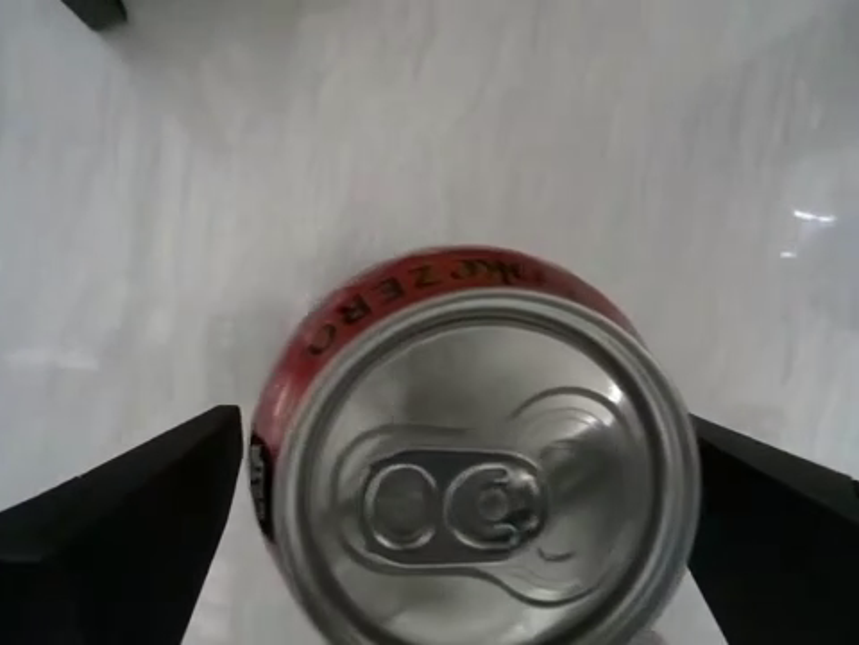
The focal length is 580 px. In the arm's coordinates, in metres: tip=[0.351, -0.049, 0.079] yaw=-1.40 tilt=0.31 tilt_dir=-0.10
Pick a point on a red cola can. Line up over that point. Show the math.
Red cola can: pixel (478, 447)
Spot straight below the gripper: (438, 428)
Gap right in the image ≈ 0.001 m
Gap up in the image ≈ 0.004 m
Image right, in the arm's axes = (cos(yaw), sin(yaw)) = (cos(-1.40), sin(-1.40)) = (0.170, -0.985)
Image up, in the arm's axes = (-sin(yaw), cos(yaw)) = (0.985, 0.170)
Move = gap right × image right + gap up × image up = 0.001 × (0.170, -0.985) + 0.004 × (0.985, 0.170) = (0.004, 0.000) m
Target = tip + move = (0.351, -0.049) + (0.004, 0.000) = (0.355, -0.049) m
Length of the move = √(0.004² + 0.000²) = 0.004 m
Lined up already (within 0.02 m)? 0.004 < 0.02, so yes
